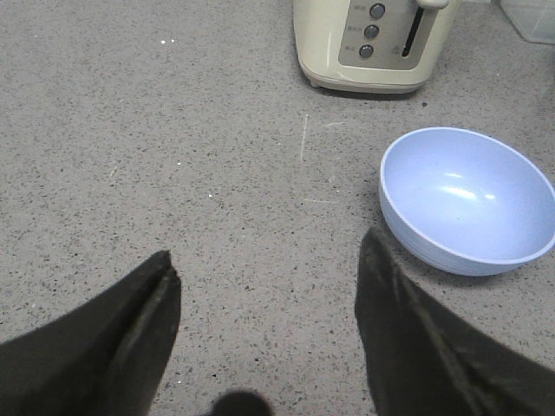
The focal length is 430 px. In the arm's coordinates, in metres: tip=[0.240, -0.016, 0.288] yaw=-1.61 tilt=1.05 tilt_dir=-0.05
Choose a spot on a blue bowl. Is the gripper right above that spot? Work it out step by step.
Blue bowl: at (466, 204)
Spot straight below the gripper: below the image
Gap right in the image ≈ 0.174 m
Gap up in the image ≈ 0.181 m
Image right, in the arm's axes = (cos(yaw), sin(yaw)) = (cos(-1.61), sin(-1.61)) = (-0.039, -0.999)
Image up, in the arm's axes = (-sin(yaw), cos(yaw)) = (0.999, -0.039)
Move = gap right * image right + gap up * image up = 0.174 * (-0.039, -0.999) + 0.181 * (0.999, -0.039) = (0.174, -0.181) m
New position = tip + move = (0.240, -0.016) + (0.174, -0.181) = (0.414, -0.197) m
Length of the move = sqrt(0.174^2 + (-0.181)^2) = 0.251 m
Lined up (within 0.02 m)? 0.251 >= 0.02, so no
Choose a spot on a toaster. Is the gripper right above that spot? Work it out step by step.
Toaster: at (357, 45)
Spot straight below the gripper: below the image
Gap right in the image ≈ 0.084 m
Gap up in the image ≈ 0.330 m
Image right, in the arm's axes = (cos(yaw), sin(yaw)) = (cos(-1.61), sin(-1.61)) = (-0.039, -0.999)
Image up, in the arm's axes = (-sin(yaw), cos(yaw)) = (0.999, -0.039)
Move = gap right * image right + gap up * image up = 0.084 * (-0.039, -0.999) + 0.330 * (0.999, -0.039) = (0.326, -0.097) m
New position = tip + move = (0.240, -0.016) + (0.326, -0.097) = (0.566, -0.113) m
Length of the move = sqrt(0.326^2 + (-0.097)^2) = 0.340 m
Lined up (within 0.02 m)? 0.340 >= 0.02, so no
